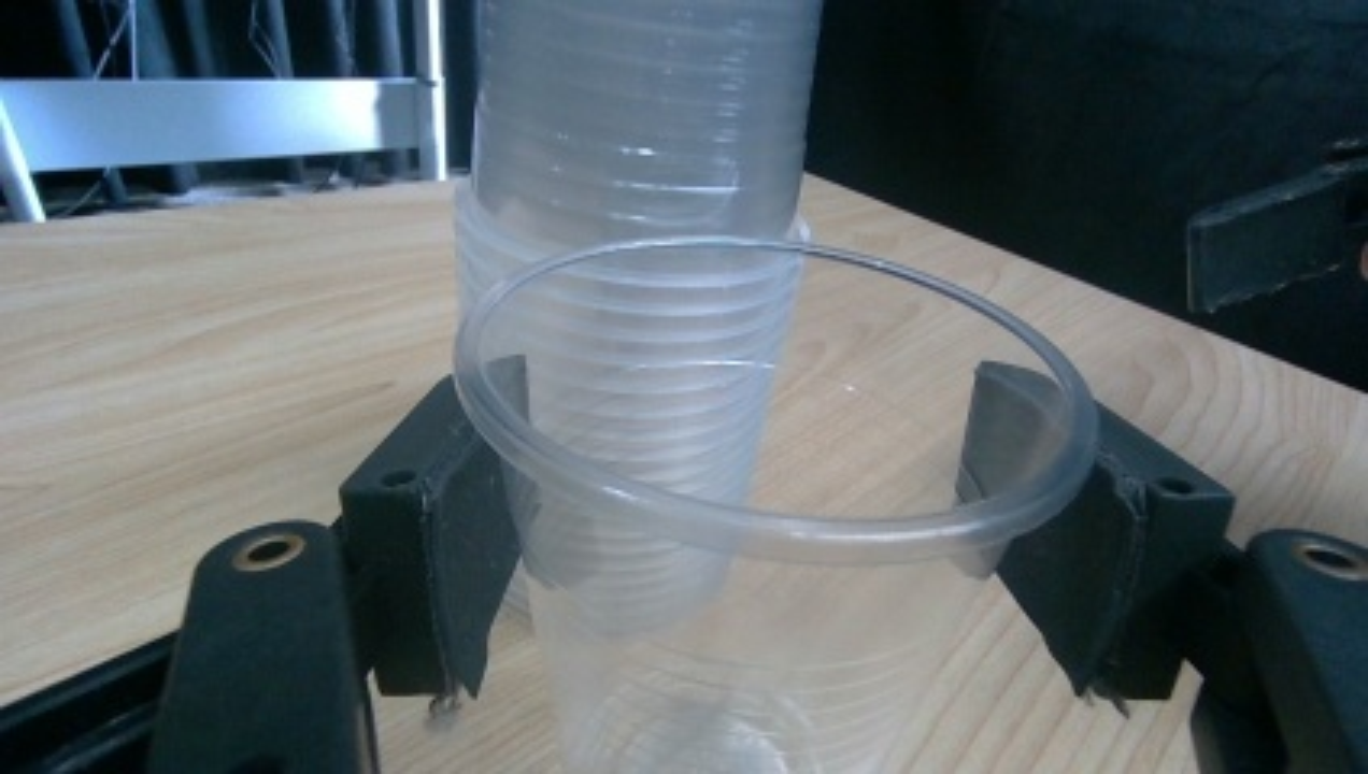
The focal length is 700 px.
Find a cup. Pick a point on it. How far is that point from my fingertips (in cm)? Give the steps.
Where the fingertips would meet: at (747, 427), depth: about 11.2 cm
Cup: at (746, 604), depth: about 6.5 cm
Forward = object depth - fingertip depth = 6.5 - 11.2 = -4.7 cm
Right of the fingertips: about -0.5 cm
Down from the fingertips: about 1.4 cm
Total distance = sqrt(forward^2 + right^2 + down^2) = sqrt((-4.7)^2 + (-0.5)^2 + 1.4^2) = 4.9 cm
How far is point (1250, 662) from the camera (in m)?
0.062
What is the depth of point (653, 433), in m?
0.115
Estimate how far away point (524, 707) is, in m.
0.146
